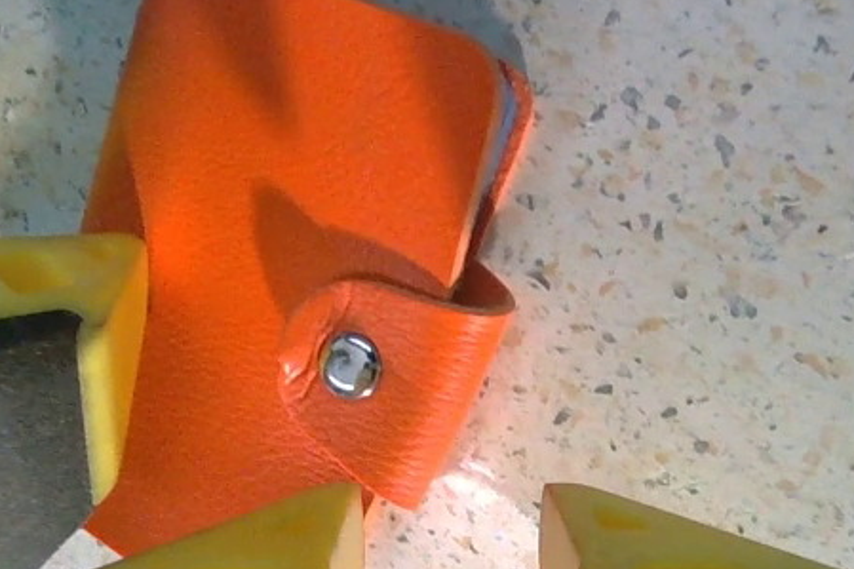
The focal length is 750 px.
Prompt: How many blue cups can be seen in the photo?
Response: none

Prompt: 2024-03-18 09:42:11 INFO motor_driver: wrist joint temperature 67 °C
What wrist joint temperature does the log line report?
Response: 67 °C

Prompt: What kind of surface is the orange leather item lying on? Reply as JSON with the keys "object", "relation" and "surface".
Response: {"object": "orange leather item", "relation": "on", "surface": "pale speckled surface"}

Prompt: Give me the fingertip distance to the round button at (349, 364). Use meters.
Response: 0.027

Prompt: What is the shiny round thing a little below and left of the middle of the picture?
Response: a metal snap button

